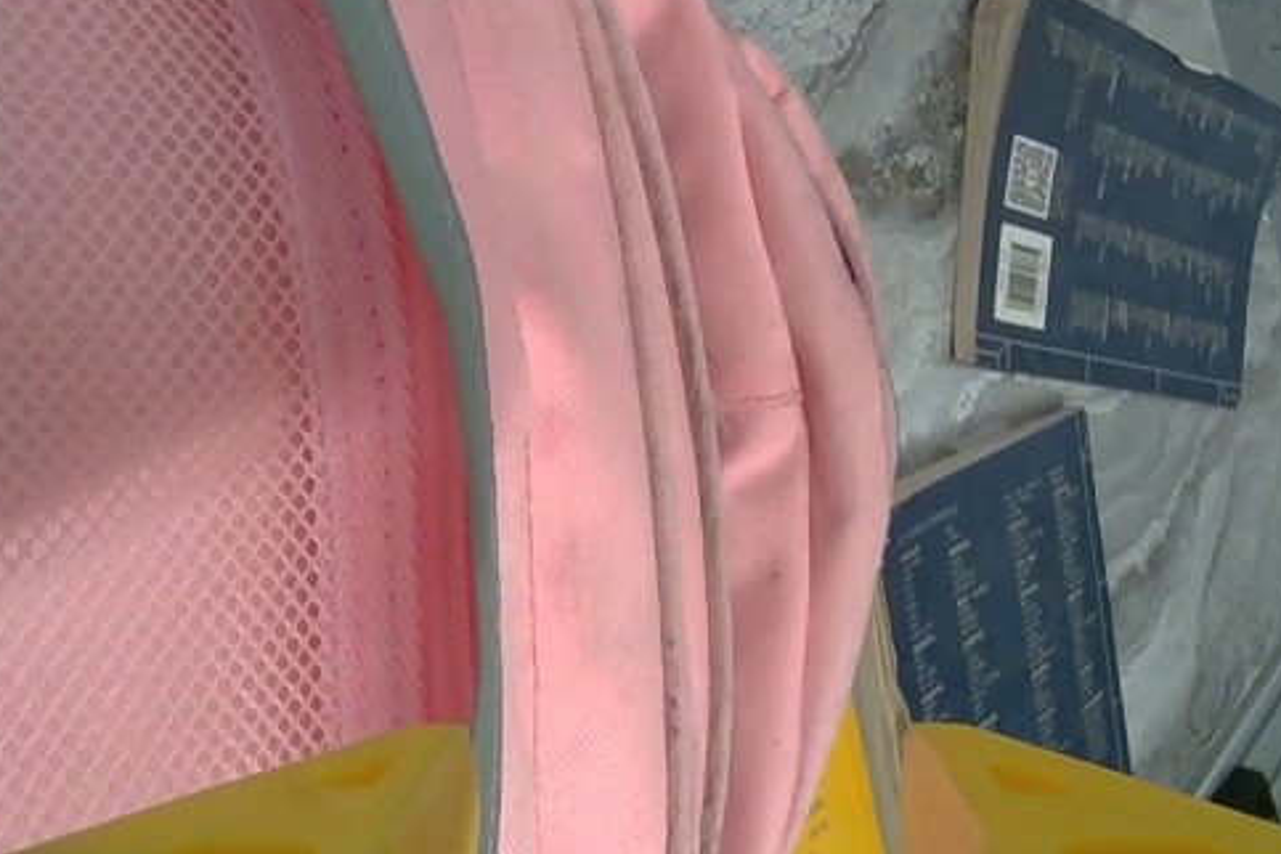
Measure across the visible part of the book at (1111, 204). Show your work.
Physical size ≈ 12.9 cm
Endpoints: (1084, 381), (1138, 35)
Apparent size = √((1138 − 1084)² + (381 − 35)²) = 350 px
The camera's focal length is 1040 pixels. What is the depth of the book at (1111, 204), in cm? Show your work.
Depth = focal length × physical size ÷ apparent size = 1040 × 12.9 ÷ 350 = 38.3 cm
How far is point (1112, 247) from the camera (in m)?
0.394
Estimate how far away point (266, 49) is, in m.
0.120
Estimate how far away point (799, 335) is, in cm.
20.1
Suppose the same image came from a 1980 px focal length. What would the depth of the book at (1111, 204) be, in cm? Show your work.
Depth = focal length × physical size ÷ apparent size = 1980 × 12.9 ÷ 350 = 73.0 cm
